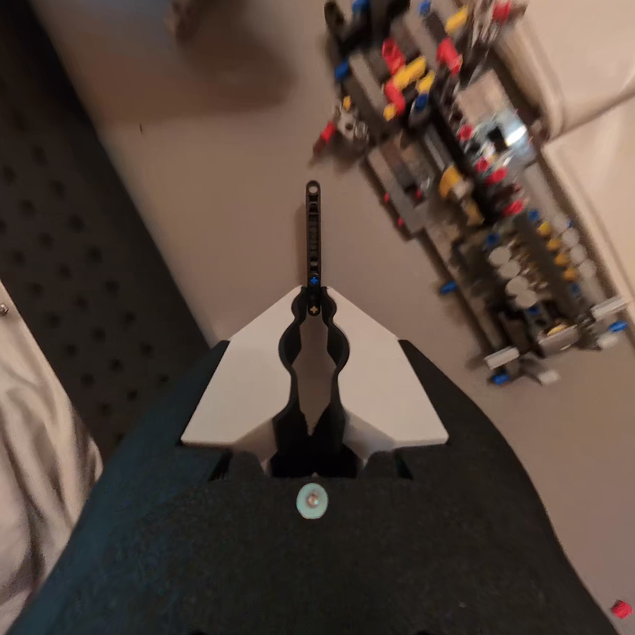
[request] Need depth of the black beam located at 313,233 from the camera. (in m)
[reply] 0.148 m
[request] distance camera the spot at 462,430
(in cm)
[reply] 6.6 cm
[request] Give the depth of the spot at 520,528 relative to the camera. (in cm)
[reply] 4.9 cm
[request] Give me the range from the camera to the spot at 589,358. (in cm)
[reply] 15.8 cm
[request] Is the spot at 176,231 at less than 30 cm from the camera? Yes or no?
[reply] yes
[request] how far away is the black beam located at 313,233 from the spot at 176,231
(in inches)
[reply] 3.7 in
